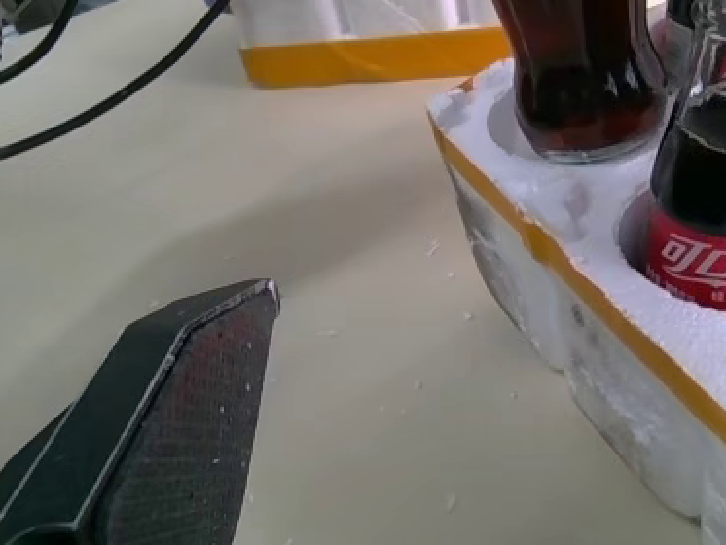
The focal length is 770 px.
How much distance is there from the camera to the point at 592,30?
0.255 metres

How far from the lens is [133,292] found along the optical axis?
1.436 feet

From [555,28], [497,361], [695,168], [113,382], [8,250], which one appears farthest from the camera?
[8,250]

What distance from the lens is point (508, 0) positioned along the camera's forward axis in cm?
25.5

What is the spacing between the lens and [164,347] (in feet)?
0.245

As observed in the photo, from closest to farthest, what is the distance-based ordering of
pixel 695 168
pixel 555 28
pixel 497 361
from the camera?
pixel 695 168
pixel 555 28
pixel 497 361

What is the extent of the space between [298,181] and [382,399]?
7.39 inches

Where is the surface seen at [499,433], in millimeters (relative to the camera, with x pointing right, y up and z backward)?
(56, -66, -309)

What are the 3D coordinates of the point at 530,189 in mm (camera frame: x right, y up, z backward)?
(59, 29, -266)

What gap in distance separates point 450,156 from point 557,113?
46 millimetres

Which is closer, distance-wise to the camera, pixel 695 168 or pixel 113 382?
pixel 113 382

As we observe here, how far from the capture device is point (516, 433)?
30.7cm

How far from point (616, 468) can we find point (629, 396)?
5.2 centimetres

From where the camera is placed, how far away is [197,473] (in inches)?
2.97

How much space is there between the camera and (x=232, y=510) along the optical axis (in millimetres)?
85

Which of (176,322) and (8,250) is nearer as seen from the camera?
(176,322)

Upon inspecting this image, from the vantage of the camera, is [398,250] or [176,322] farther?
[398,250]

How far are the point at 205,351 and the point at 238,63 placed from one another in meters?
0.570

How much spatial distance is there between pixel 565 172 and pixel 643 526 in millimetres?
129

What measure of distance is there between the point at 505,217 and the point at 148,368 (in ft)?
0.709

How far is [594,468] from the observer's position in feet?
0.937

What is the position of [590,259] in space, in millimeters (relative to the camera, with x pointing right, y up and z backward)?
(73, 4, -238)

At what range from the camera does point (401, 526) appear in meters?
0.292
